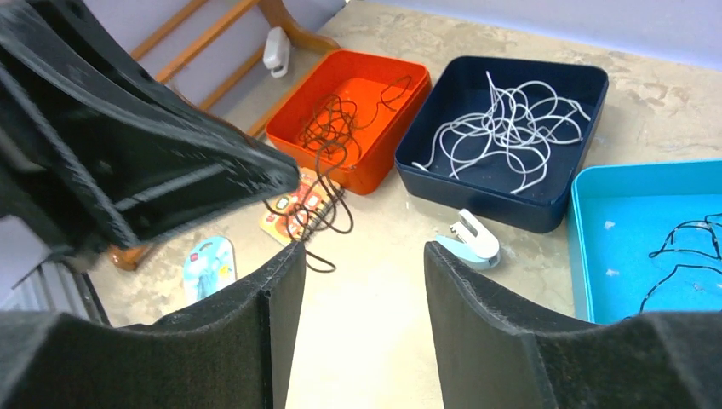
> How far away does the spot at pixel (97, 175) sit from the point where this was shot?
14.8 cm
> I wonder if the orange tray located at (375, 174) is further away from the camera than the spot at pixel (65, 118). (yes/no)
yes
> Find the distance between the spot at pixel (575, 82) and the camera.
41.8 cm
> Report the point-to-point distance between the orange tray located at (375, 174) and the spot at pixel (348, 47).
32.6 cm
